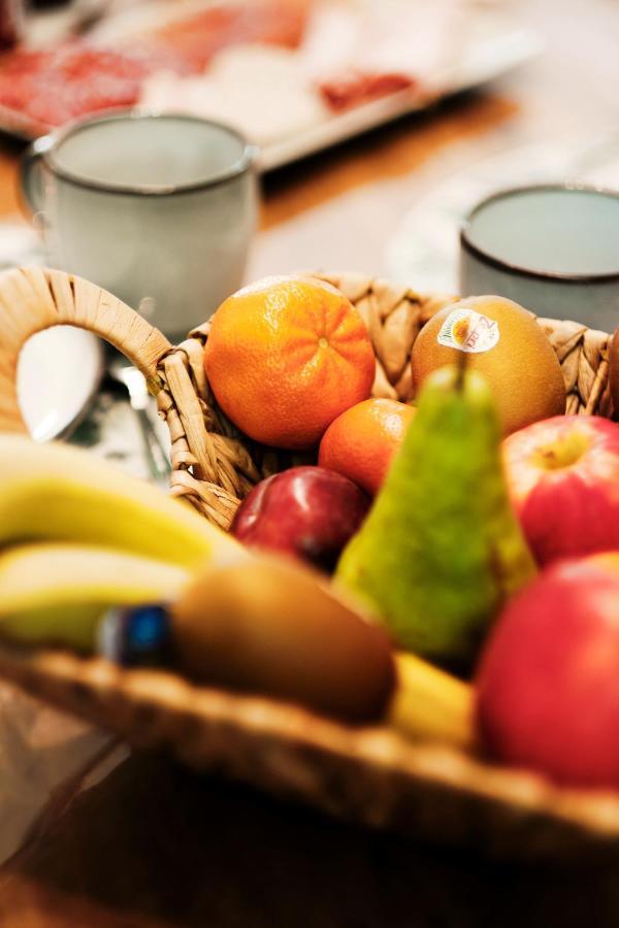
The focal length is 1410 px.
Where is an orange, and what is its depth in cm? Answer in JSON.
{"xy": [287, 359], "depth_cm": 53.4}
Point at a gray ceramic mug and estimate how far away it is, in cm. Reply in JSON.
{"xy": [148, 209], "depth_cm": 64.8}
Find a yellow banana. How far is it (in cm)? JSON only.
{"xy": [430, 703], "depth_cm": 40.7}
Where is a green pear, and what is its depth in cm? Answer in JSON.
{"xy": [442, 526], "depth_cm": 42.2}
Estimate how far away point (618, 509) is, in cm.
46.2
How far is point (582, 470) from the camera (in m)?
0.471
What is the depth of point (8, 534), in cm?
42.5
